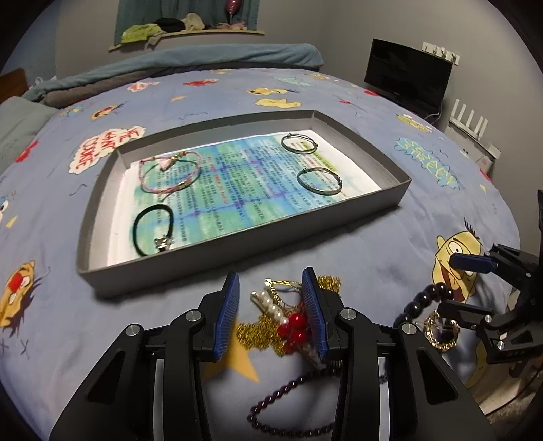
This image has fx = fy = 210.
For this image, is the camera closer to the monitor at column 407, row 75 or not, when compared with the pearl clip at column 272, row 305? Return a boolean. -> False
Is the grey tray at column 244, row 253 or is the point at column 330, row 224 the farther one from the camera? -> The point at column 330, row 224 lies farther out.
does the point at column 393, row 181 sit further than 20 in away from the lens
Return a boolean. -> False
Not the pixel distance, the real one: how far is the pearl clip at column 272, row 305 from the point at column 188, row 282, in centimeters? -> 5.7 cm or so.
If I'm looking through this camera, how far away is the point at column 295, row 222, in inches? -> Roughly 5.3 in from the viewpoint.
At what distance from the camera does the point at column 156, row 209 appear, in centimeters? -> It's roughly 17.4 cm from the lens.
